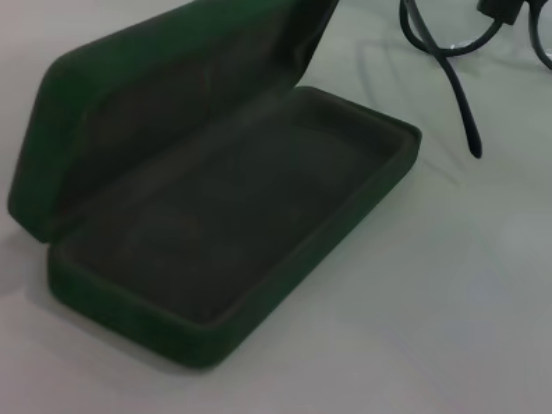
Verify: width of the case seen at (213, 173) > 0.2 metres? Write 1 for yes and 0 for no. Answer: 0
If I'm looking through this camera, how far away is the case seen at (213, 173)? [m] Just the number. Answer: 0.318
